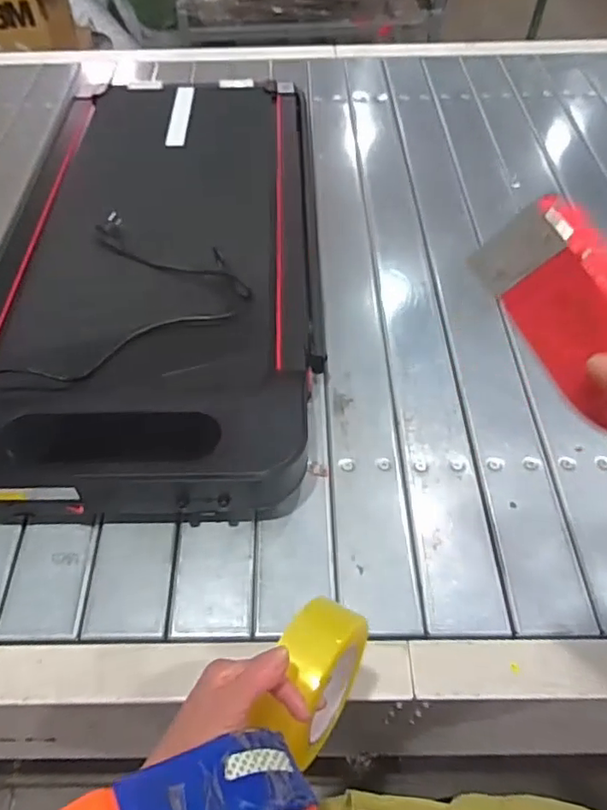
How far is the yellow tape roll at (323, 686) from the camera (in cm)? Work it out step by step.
Endpoints: (360, 614), (298, 767)
Physical span ≈ 12.9 cm
Apparent span = √((360 - 298)² + (767 - 614)²) = 165 px
Focal length ≈ 590 px
Distance from the camera = focal length × physical span / apparent span = 590 × 12.9 / 165 = 46.1 cm
